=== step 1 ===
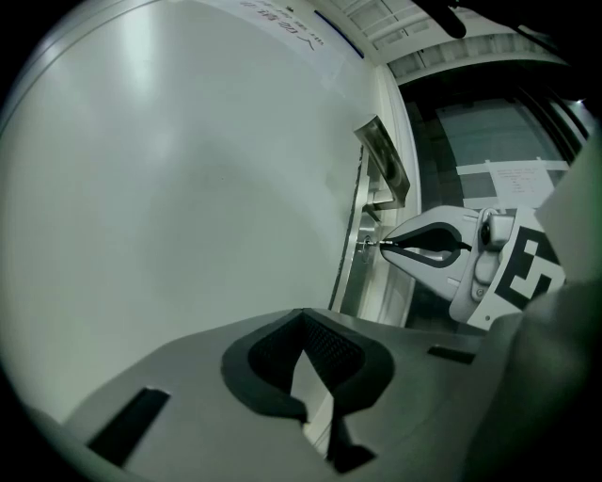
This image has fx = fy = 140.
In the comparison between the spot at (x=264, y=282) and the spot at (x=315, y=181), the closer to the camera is the spot at (x=264, y=282).
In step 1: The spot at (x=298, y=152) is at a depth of 12.6 centimetres.
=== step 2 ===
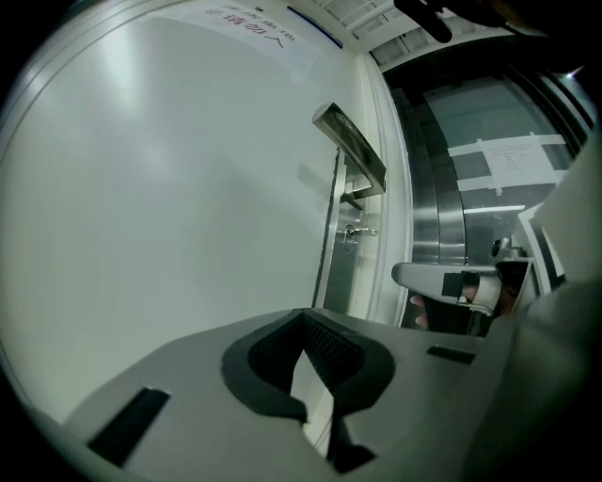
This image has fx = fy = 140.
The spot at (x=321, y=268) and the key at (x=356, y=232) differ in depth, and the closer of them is the spot at (x=321, y=268).
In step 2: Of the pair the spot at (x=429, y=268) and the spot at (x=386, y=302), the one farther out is the spot at (x=386, y=302).
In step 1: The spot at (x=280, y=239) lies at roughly 11.8 centimetres from the camera.
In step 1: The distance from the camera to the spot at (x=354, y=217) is 18.0 centimetres.
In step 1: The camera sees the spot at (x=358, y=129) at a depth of 9.2 centimetres.
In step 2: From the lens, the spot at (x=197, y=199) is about 9.3 centimetres away.
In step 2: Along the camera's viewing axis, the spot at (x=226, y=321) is 10.3 centimetres out.
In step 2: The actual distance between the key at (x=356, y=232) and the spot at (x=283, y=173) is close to 12.7 centimetres.
